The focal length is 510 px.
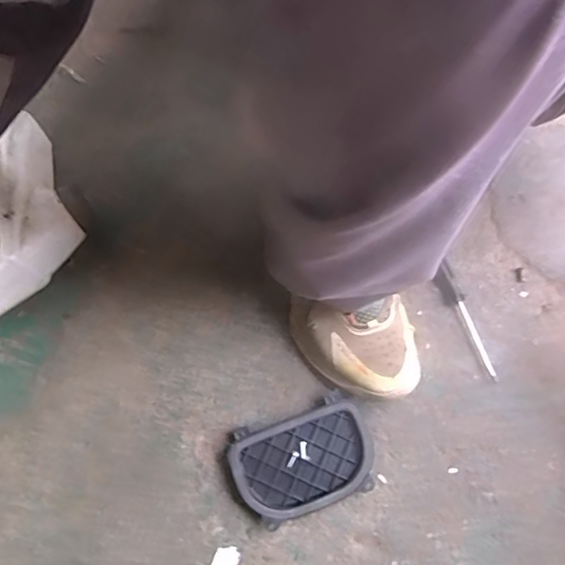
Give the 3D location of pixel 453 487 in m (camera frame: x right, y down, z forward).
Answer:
(0.183, 0.218, 0.549)

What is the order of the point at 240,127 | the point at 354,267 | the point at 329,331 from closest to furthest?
the point at 354,267 < the point at 329,331 < the point at 240,127

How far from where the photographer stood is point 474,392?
1.881 feet

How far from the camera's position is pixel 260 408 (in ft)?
1.85

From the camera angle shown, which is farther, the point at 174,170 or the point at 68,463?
the point at 174,170

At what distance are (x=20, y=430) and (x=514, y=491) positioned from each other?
0.53 m

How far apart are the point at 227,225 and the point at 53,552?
0.39 meters

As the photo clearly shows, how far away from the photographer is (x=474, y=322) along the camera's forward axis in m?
0.59

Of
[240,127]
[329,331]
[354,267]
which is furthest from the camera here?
[240,127]

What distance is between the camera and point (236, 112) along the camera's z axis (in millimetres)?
636

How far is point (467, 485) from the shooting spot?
549 mm

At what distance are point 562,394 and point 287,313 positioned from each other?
1.056 feet

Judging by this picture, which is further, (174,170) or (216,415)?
(174,170)

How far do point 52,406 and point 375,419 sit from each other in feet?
1.15

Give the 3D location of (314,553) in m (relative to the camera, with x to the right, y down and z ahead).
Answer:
(0.033, 0.280, 0.530)

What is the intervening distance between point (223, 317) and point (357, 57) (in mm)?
446

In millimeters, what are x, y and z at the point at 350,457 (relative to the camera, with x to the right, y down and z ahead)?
(71, 184, 542)

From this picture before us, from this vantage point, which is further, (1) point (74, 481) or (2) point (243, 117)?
(2) point (243, 117)

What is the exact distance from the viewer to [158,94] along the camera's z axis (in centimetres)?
65.0

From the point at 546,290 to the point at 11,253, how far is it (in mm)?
580

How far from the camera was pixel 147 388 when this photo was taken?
0.57m

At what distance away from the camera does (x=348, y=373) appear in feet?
1.76

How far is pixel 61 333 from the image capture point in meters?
0.58
